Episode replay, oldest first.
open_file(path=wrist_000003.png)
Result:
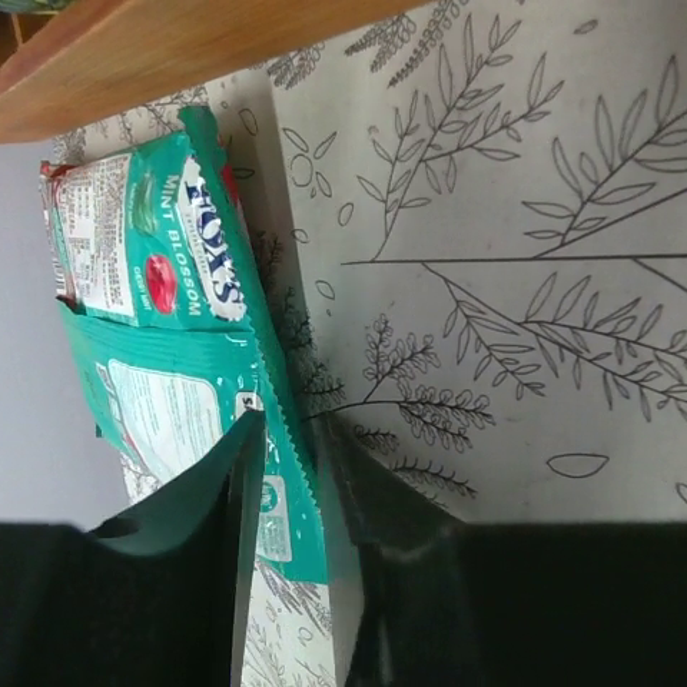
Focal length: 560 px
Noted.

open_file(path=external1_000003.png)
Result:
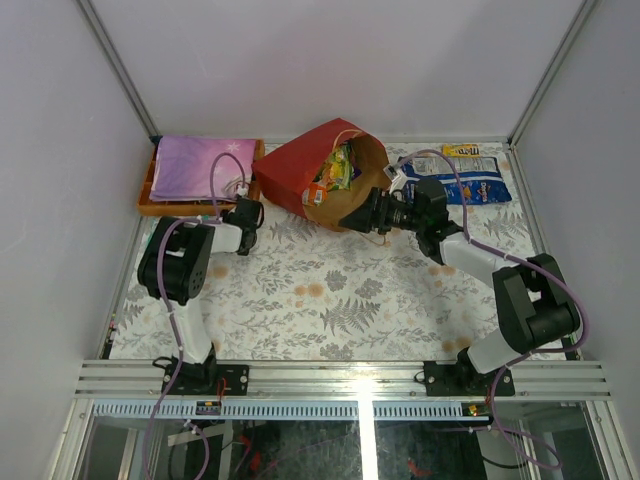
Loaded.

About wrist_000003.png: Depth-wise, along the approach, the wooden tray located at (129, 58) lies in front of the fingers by 0.038 meters.
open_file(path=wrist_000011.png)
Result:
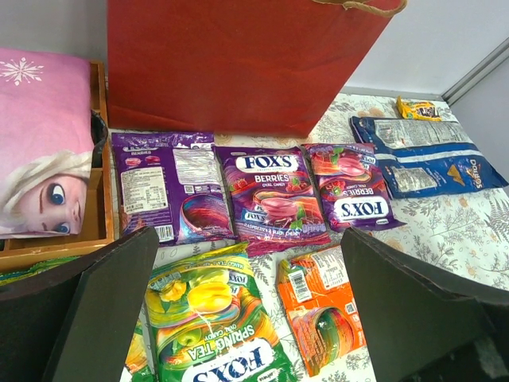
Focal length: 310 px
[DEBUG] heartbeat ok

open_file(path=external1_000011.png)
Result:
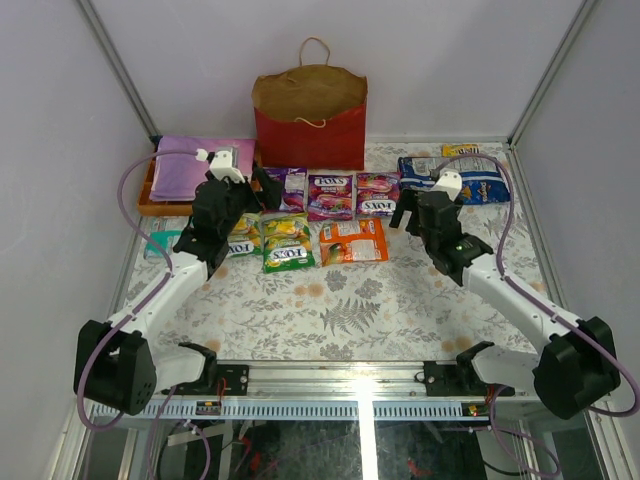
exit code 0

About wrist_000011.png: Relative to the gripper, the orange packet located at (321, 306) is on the right.
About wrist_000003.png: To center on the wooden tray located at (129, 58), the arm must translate left.
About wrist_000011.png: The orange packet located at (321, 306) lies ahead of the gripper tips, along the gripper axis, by 0.055 meters.
